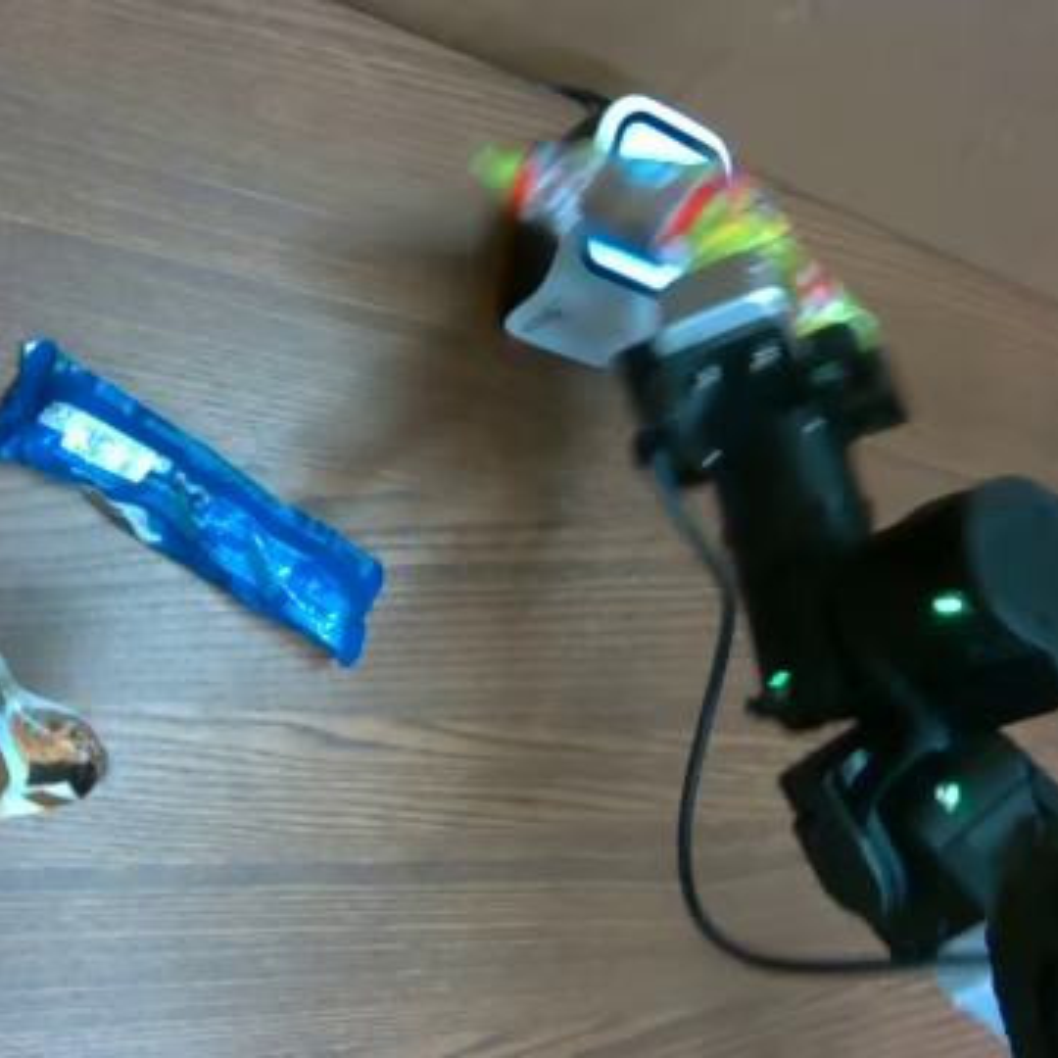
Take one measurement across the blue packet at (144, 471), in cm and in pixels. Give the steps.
Physical size ~ 18.4 cm
Endpoints: (10, 393), (370, 604)
Size in pixels = sqrt((370 - 10)**2 + (604 - 393)**2) = 417 px
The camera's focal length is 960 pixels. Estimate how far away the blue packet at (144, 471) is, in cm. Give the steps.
Depth = focal length * physical size / size in pixels = 960 * 18.4 / 417 = 42.4 cm
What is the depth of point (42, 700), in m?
0.38
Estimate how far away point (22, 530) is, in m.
0.42
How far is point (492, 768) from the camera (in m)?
0.52
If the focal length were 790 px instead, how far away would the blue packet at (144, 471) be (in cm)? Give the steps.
Depth = focal length * physical size / size in pixels = 790 * 18.4 / 417 = 34.9 cm
